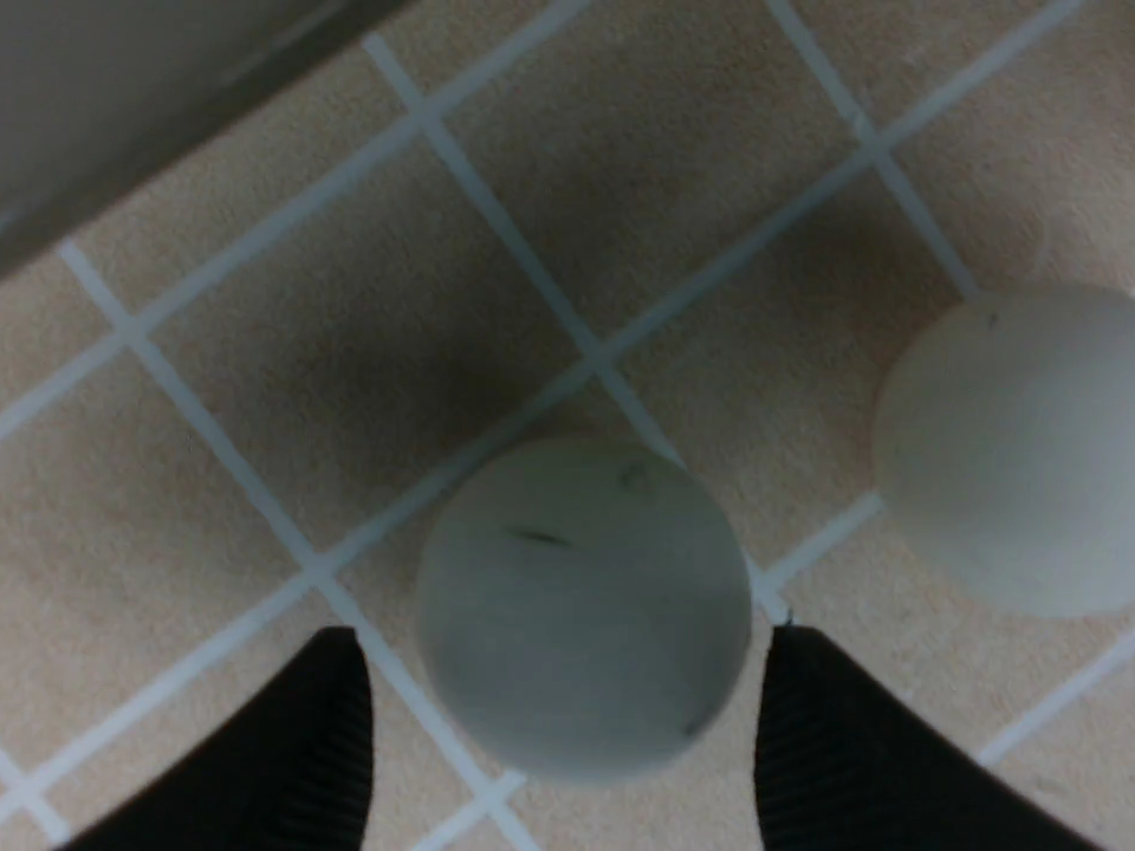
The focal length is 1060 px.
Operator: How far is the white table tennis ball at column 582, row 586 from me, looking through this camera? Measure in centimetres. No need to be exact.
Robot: 11 cm
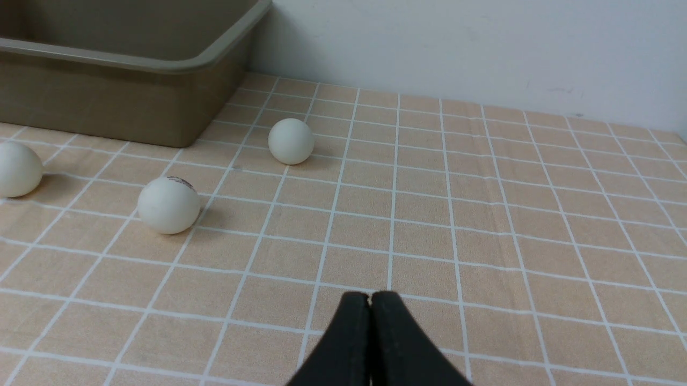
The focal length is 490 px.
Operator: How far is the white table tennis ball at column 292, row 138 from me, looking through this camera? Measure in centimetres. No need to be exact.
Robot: 41 cm
